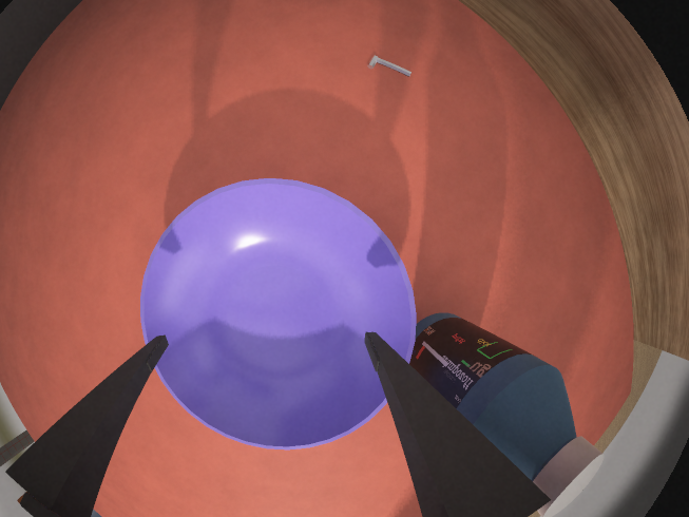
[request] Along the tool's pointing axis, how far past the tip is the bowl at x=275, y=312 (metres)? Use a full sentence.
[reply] Measured along the approach axis, the fingertips are short of the bowl at x=275, y=312 by 0.046 m.
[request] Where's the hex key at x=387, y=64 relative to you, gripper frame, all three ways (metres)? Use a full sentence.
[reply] In the tool frame, the hex key at x=387, y=64 is offset from the fingertips by 0.091 m to the right, 0.175 m up and 0.094 m forward.
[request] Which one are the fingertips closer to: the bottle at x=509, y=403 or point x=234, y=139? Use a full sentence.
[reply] Of the two candidates, the bottle at x=509, y=403 and point x=234, y=139, the one nearest the TCP is the bottle at x=509, y=403.
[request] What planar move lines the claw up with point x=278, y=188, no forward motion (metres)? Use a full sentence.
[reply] The alignment correction needed for point x=278, y=188 in the gripper's frame is 0.010 m to the right and 0.070 m up.
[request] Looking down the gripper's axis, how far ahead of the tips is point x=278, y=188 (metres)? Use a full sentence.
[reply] Along where the gripper points, the separation between its tips and point x=278, y=188 is 0.033 m.
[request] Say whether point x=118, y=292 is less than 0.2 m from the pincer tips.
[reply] Yes
